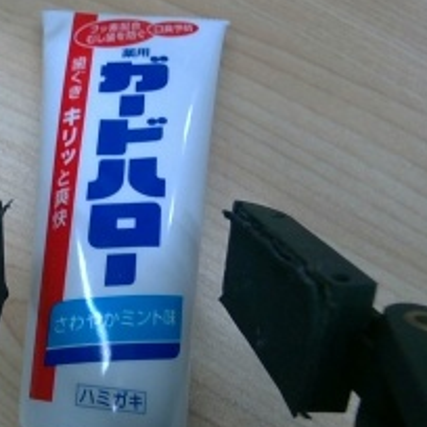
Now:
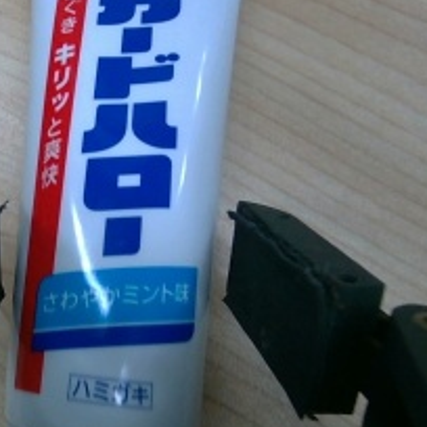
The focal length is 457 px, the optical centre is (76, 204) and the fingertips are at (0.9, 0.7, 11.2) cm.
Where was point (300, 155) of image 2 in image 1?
[271, 201]
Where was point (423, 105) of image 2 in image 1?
[374, 160]
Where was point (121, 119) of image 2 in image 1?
[119, 171]
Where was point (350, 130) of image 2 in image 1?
[313, 180]
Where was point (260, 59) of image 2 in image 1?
[236, 119]
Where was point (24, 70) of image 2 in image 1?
[34, 125]
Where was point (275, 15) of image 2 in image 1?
[248, 82]
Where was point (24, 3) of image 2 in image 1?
[34, 68]
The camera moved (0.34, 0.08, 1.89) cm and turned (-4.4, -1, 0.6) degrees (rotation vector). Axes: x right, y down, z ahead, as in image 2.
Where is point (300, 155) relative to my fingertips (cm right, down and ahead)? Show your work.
Match in image 1: (271, 201)
Lens distortion: small
With the camera's turn undone = (271, 201) rotated by (4.4, 1, -0.6) degrees = (281, 164)
Disparity in x = 281 − 300 = -19 px
Pixels from centre = 281 − 76 = 205 px
Depth = (focal length × move right − pixels from centre × move ahead) / disparity = (457 × 0.34 − 205 × 1.89) / (-19) = (155.38 − 387.45) / (-19) = -232.07 / (-19) = 12.2 cm
Right of the camera = (x − centre x) × depth / focal length = (300 − 76) × 12.2 / 457 = 6.0 cm
Down from the camera = (y − centre y) × depth / focal length = (155 − 204) × 12.2 / 457 = -1.3 cm
From the fingertips = (right, down, depth) − fingertips = (6.0, -1.3, 12.2) − (0.9, 0.7, 11.2) = (5.1, -2.0, 1.0) cm
Between the fingers? no
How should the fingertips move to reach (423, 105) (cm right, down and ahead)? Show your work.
Match in image 1: (374, 160)
Lens distortion: small
With the camera's turn undone = (374, 160) rotated by (4.4, 1, -0.6) degrees = (388, 120)
Disparity in x = 388 − 423 = -35 px
Pixels from centre = 388 − 76 = 312 px
Depth = (focal length × move right − pixels from centre × move ahead) / disparity = (457 × 0.34 − 312 × 1.89) / (-35) = (155.38 − 589.68) / (-35) = -434.3 / (-35) = 12.4 cm
Right of the camera = (x − centre x) × depth / focal length = (423 − 76) × 12.4 / 457 = 9.4 cm
Down from the camera = (y − centre y) × depth / focal length = (105 − 204) × 12.4 / 457 = -2.7 cm
From the fingertips = (right, down, depth) − fingertips = (9.4, -2.7, 12.4) − (0.9, 0.7, 11.2) = (8.5, -3.4, 1.2) cm
Between the fingers? no
